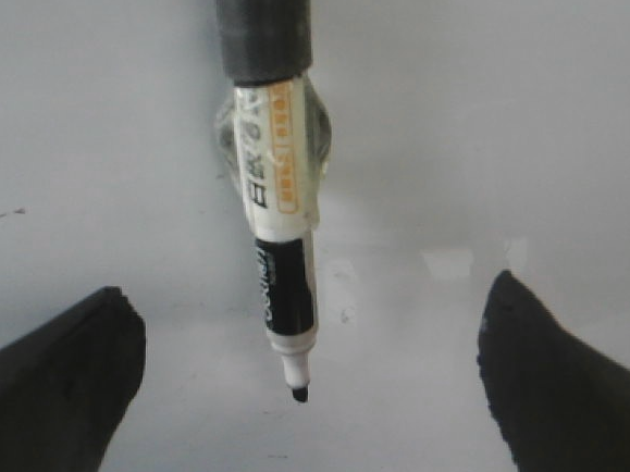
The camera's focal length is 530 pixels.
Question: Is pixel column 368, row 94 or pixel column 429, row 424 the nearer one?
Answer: pixel column 368, row 94

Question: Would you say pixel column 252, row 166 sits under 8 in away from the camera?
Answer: Yes

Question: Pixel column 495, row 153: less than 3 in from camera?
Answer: No

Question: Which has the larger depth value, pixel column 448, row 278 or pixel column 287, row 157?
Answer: pixel column 448, row 278

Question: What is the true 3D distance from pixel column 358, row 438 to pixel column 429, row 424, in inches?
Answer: 1.1

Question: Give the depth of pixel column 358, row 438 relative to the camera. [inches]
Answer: 8.5

